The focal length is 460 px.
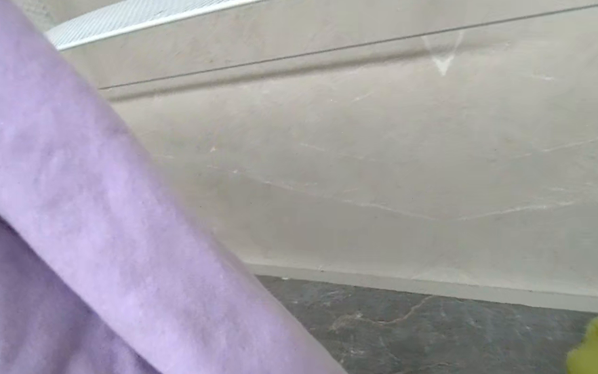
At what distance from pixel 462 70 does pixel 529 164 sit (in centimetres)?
9.6

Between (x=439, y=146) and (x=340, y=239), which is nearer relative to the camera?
(x=439, y=146)

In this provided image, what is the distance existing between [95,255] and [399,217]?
0.41 meters

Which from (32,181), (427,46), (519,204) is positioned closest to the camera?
(32,181)

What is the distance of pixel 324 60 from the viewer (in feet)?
1.46

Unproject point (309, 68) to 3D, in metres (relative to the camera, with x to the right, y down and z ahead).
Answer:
(0.006, -0.101, 0.454)

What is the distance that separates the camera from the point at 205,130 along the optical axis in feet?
1.75

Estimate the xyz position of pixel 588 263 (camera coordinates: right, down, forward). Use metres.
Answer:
(0.256, 0.069, 0.437)

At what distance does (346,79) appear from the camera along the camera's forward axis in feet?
1.47

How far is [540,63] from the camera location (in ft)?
1.27

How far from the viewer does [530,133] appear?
40.9 cm

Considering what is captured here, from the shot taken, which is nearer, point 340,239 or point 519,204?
point 519,204

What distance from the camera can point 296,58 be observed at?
1.493ft

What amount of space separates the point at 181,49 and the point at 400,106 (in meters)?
0.23

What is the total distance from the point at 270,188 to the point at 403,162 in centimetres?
15.4

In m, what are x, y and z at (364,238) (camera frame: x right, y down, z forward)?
(0.069, 0.057, 0.516)

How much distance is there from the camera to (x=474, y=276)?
0.48m

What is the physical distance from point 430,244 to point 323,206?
118mm

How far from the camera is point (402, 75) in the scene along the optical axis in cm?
42.7

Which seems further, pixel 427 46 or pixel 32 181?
pixel 427 46

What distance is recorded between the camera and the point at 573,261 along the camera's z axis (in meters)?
0.44

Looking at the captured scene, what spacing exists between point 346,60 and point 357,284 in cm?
21.5

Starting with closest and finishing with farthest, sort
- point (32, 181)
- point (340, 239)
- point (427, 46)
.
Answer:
point (32, 181) < point (427, 46) < point (340, 239)
